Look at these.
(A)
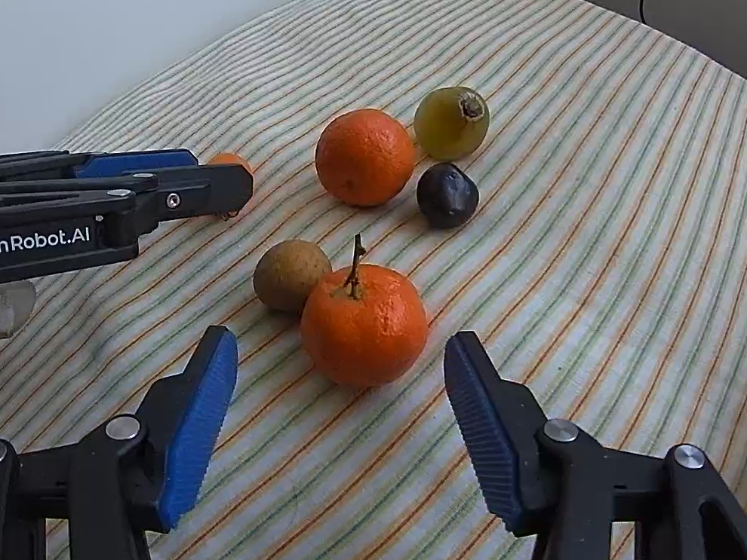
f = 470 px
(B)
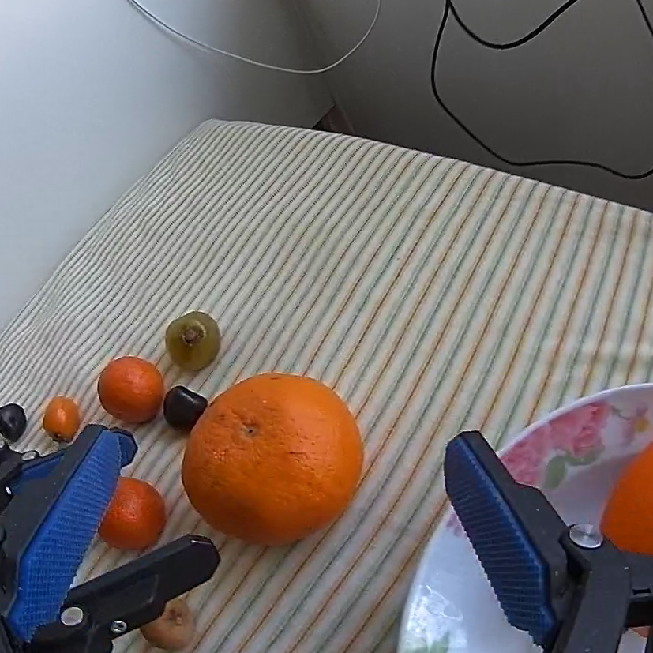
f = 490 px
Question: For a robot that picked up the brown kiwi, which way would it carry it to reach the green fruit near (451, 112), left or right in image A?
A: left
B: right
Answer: B: right

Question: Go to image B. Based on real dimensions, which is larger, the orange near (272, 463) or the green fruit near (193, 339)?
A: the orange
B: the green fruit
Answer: A: the orange

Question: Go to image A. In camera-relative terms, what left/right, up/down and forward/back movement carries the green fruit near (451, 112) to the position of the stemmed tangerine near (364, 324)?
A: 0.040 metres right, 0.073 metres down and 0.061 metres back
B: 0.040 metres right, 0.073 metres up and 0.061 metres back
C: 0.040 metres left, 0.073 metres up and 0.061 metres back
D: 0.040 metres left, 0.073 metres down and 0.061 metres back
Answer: D: 0.040 metres left, 0.073 metres down and 0.061 metres back

